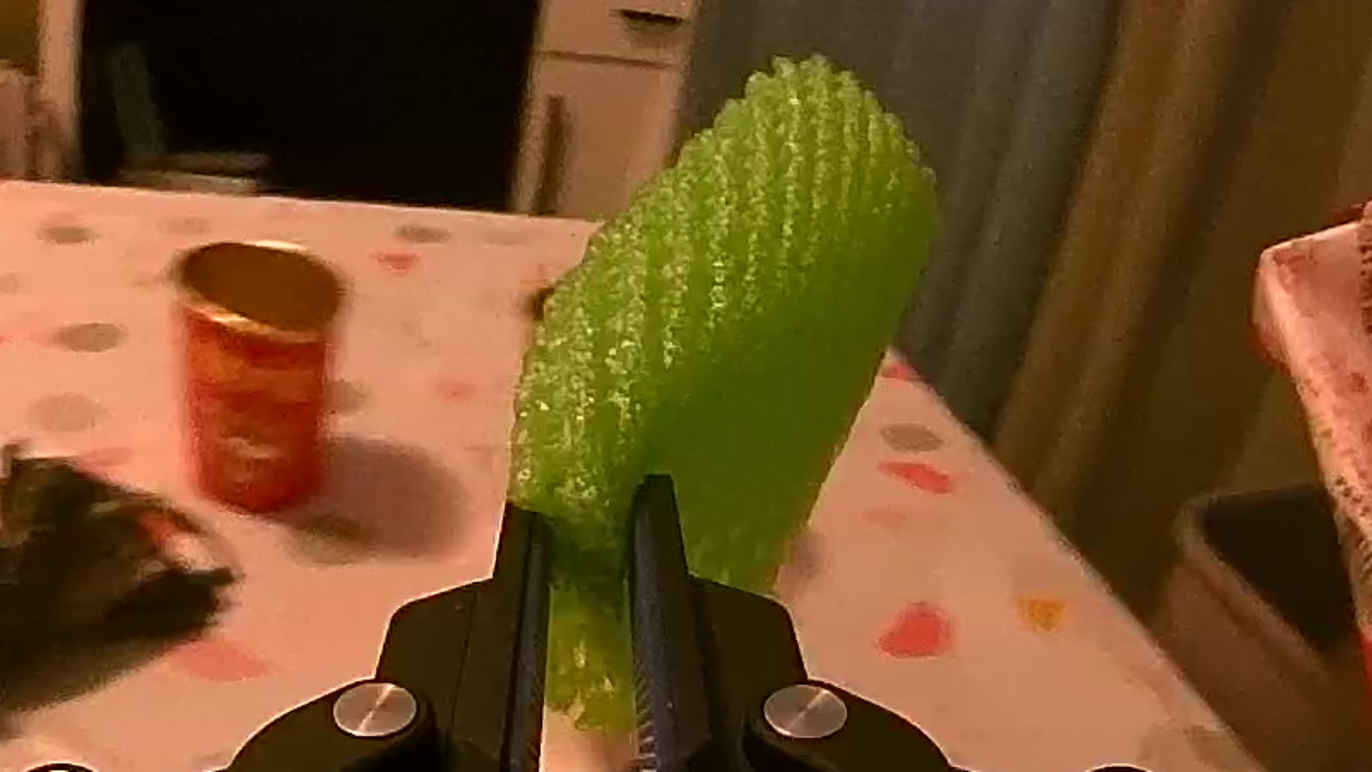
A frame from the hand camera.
Question: If you stood in front of the camera, facing it, which way, left or right, would you turn your head to look straight at the red paper cup at x=257, y=374?
Answer: right

Question: To move the red paper cup at x=257, y=374 to the centre of the picture, should it be slid right or left?
Answer: right

